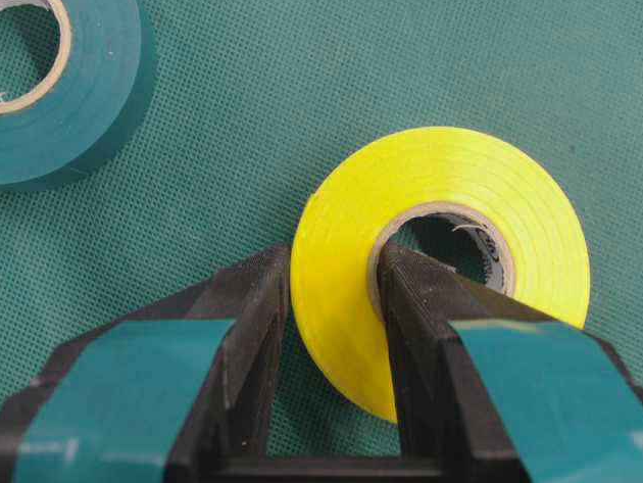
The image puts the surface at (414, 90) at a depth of 18cm.
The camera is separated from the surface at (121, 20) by 16cm.
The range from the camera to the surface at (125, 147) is 18cm.
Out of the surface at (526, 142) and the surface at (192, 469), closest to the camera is the surface at (192, 469).
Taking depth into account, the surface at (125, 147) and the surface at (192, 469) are 12cm apart.
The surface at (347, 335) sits 15cm from the camera.
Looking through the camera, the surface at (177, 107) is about 18cm away.
